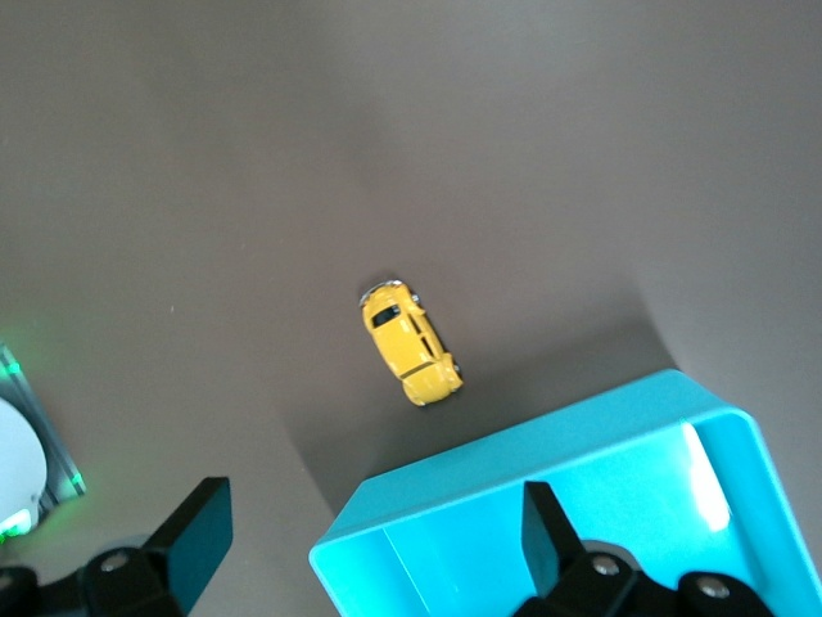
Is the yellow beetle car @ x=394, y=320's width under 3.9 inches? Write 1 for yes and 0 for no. 1
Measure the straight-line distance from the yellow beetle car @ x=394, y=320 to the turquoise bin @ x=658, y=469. I'd say 10 inches.
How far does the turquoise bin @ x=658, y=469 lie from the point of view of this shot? Close to 16 inches.
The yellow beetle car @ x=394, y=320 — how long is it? It measures roughly 4 inches.
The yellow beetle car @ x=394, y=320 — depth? It's about 15 inches away.
